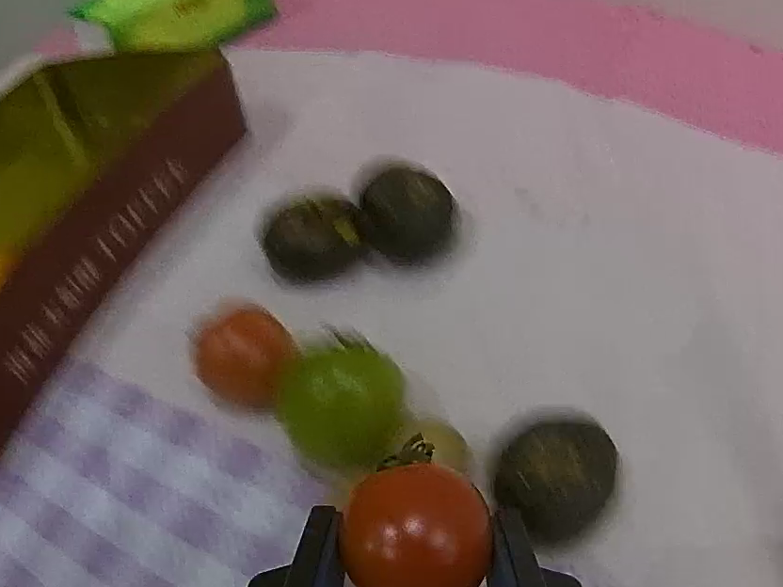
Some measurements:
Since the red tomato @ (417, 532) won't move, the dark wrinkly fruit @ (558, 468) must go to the left in the image to meet it.
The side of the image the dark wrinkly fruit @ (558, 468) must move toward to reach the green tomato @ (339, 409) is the left.
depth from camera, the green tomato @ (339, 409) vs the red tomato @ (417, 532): farther
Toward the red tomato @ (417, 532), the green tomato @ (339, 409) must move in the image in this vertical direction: down.
